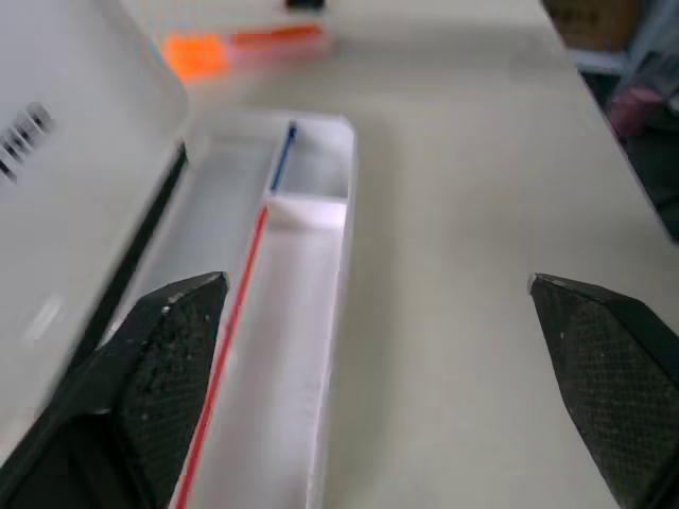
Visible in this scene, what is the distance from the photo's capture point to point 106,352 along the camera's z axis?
6.4 cm

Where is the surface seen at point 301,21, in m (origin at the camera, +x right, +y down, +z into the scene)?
(-0.030, -0.191, 0.340)

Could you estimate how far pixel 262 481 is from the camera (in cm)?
13.3

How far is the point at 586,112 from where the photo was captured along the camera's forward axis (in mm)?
293

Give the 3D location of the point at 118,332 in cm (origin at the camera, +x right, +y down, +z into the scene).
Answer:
(-3.5, 1.2, 6.8)

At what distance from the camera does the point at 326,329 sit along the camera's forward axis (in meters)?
0.169

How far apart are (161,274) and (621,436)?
0.163m

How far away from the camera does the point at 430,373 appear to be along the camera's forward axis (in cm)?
16.2

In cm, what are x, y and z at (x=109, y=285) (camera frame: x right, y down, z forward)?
(-8.7, 1.1, 16.0)

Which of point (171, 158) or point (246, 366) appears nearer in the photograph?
point (246, 366)

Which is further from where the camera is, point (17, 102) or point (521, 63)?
point (521, 63)

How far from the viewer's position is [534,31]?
373 mm

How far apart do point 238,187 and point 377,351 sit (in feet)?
0.354

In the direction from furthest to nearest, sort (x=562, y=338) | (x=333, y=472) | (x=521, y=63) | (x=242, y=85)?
(x=521, y=63), (x=242, y=85), (x=333, y=472), (x=562, y=338)

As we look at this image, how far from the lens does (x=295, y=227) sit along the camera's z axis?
0.198 meters

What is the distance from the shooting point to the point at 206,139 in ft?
0.759

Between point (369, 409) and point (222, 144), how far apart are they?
0.159 m

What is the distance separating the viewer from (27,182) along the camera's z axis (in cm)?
14.1

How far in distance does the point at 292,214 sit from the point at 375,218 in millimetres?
42

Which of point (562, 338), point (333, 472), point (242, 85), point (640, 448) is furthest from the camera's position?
point (242, 85)

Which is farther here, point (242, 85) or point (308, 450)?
point (242, 85)

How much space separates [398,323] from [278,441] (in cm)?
6.6

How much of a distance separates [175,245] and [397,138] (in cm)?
14.3
